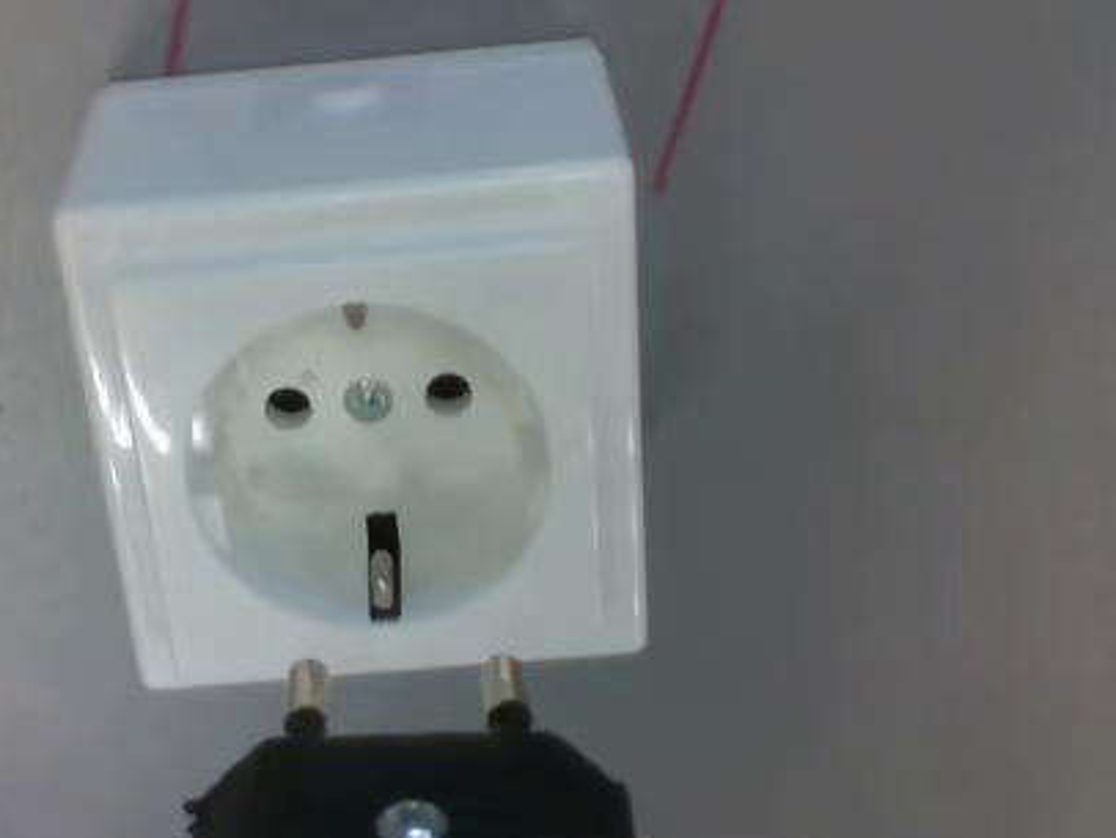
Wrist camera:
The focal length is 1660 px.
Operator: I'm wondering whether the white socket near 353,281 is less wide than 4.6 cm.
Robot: nope
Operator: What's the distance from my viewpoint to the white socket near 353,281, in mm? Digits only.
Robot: 171
